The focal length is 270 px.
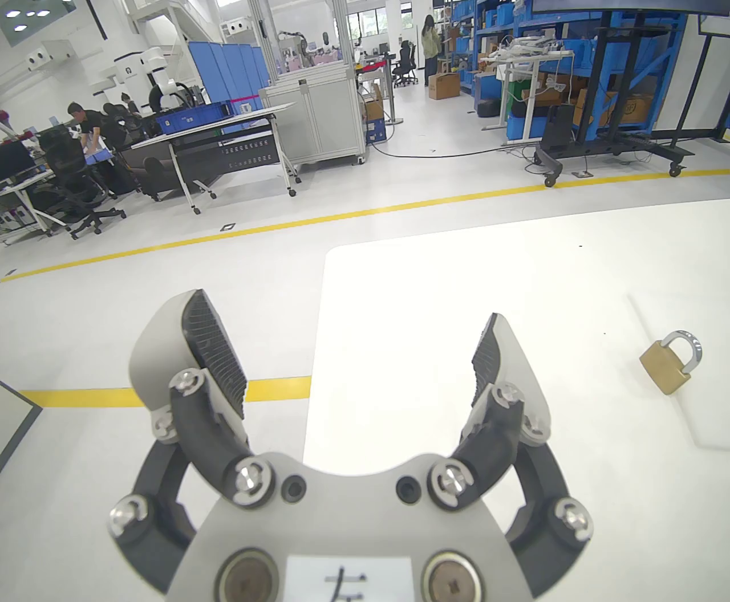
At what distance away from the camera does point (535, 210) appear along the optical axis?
5.642 feet

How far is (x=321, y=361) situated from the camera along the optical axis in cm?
34.1

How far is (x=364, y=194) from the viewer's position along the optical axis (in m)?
2.290

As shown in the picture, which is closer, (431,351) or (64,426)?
(431,351)

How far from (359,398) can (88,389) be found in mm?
1638

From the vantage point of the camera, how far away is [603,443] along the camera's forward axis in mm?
229

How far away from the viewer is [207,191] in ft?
9.896

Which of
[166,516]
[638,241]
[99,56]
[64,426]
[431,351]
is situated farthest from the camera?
[99,56]

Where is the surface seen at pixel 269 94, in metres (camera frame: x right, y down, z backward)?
(-0.792, -1.936, -2.464)

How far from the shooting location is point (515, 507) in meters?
0.211

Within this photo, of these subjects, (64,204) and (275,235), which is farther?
(64,204)

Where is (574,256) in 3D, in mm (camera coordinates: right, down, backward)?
(330, -67, -395)

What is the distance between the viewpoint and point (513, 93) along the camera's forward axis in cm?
267.8

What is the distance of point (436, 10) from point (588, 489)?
8484mm

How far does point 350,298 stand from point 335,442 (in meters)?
0.202

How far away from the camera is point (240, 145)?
2.373m

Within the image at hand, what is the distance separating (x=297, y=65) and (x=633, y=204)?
9.915 ft

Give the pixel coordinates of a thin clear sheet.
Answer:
(684, 410)
